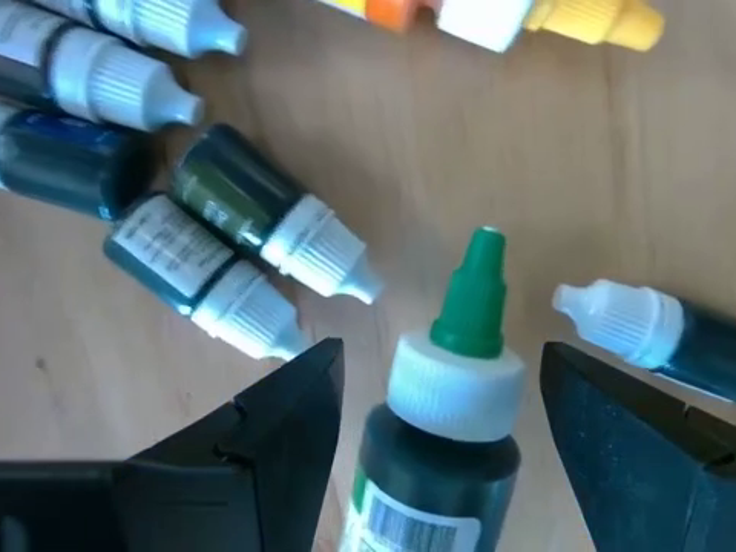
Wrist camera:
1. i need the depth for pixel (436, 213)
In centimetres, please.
11.4 cm.
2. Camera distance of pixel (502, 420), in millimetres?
90 mm.
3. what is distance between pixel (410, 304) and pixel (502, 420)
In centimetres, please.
3.8 cm.
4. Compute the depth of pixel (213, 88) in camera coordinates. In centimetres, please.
11.2 cm.
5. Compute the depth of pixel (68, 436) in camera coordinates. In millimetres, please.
132 mm.
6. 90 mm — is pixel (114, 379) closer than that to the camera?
Nope.
